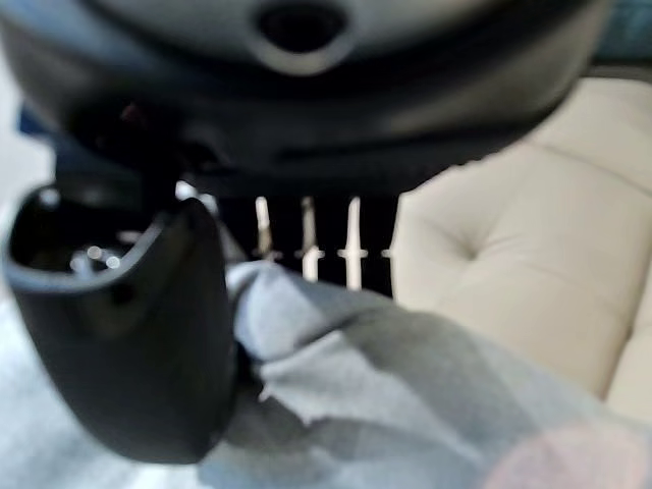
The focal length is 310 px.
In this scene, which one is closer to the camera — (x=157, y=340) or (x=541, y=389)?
(x=157, y=340)

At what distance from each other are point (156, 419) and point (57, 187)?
0.059 metres

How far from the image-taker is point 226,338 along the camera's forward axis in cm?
8.7

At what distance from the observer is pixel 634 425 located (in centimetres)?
11.0

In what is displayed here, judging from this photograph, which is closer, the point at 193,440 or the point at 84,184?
the point at 84,184

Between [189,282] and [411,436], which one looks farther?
[411,436]

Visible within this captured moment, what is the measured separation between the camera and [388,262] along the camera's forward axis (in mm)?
130

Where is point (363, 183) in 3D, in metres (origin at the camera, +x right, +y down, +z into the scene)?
(0.009, -0.017, 0.076)

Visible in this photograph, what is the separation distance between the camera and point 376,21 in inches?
1.50

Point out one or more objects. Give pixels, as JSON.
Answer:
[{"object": "grey cloth", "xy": [408, 397]}]

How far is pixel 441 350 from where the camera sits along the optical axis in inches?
4.34

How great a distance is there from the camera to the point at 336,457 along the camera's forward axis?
0.330 ft

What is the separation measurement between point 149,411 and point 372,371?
0.066m

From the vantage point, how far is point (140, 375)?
6.9 cm

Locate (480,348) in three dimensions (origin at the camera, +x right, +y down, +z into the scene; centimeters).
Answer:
(5.7, 3.5, 11.3)

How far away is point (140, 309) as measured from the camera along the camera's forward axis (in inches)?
2.37

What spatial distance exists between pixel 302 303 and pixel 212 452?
5.6 cm

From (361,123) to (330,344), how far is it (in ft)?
0.248
